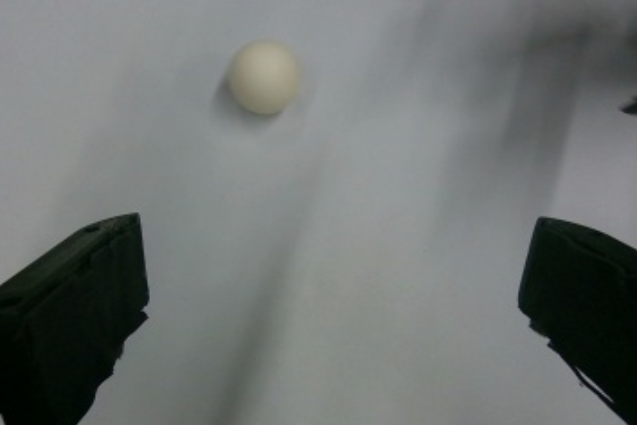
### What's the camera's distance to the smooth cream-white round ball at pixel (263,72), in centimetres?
20.5 cm

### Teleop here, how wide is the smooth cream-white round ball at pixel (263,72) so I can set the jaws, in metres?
0.037 m

